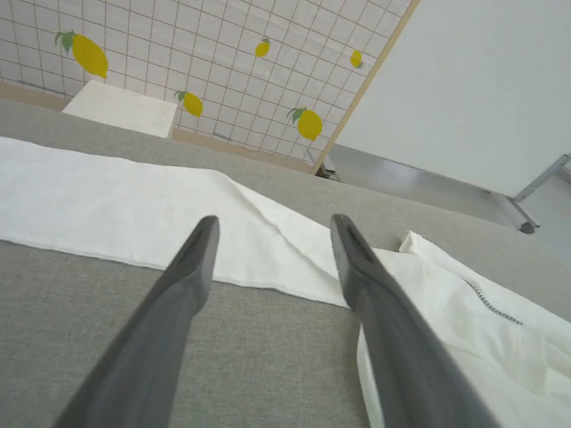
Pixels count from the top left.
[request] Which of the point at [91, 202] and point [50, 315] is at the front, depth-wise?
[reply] point [50, 315]
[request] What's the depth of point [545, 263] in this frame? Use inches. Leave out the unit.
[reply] 20.1
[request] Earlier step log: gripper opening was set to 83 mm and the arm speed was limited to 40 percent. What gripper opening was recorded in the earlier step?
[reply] The gripper opening was recorded as 83 mm.
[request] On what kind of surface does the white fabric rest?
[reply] A flat grey surface.
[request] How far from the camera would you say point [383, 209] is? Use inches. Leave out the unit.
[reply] 15.6
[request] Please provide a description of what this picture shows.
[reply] Two dark, blurred gripper fingers extend over a grey surface on which white fabric is spread, with a white grid-patterned panel decorated with yellow lemons in the background.
